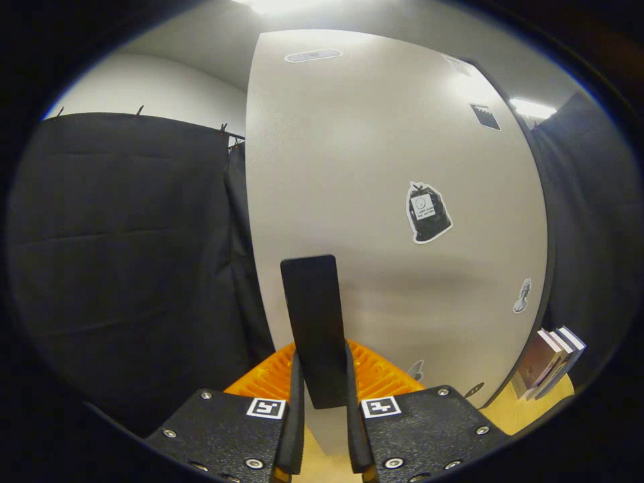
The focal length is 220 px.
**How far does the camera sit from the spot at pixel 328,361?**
12.4 centimetres from the camera.

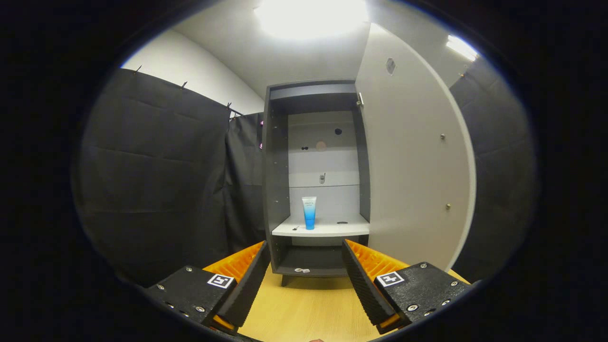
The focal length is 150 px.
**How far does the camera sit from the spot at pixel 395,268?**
7.2 centimetres from the camera.

